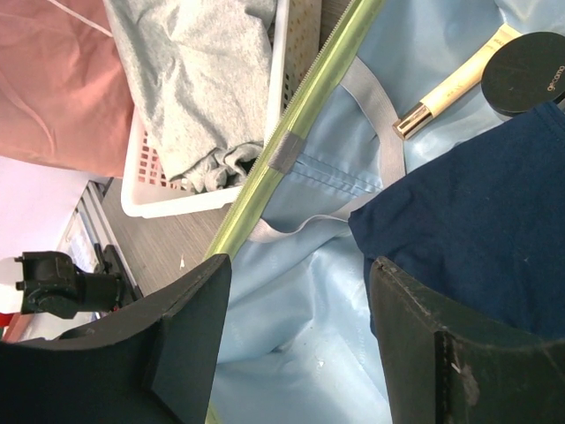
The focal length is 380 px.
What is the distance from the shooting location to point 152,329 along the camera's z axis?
7.9 cm

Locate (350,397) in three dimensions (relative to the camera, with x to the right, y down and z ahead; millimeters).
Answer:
(60, 163, 329)

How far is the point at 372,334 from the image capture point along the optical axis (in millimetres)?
312

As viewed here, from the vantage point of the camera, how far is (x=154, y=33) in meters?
0.461

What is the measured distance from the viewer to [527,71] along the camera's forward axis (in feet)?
0.867

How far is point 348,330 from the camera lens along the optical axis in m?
0.338

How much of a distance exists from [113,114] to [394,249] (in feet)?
1.402

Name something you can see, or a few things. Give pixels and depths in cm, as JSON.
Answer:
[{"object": "black round compact", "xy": [529, 72], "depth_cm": 26.3}, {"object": "cream tube", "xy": [452, 84], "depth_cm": 29.9}]

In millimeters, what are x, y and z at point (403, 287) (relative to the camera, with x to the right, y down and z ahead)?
(34, 21, 105)

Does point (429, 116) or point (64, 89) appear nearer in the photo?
point (429, 116)

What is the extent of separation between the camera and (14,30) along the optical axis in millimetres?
471

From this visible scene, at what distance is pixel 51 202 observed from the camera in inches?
33.26

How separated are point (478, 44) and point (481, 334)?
0.310 m

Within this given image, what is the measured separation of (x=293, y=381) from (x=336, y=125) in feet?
0.794

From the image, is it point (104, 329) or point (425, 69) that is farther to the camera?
point (425, 69)

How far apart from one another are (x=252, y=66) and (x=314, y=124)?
0.103m

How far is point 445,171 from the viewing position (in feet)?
0.912

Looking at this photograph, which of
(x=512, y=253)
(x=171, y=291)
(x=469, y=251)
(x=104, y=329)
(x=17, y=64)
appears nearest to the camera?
(x=104, y=329)
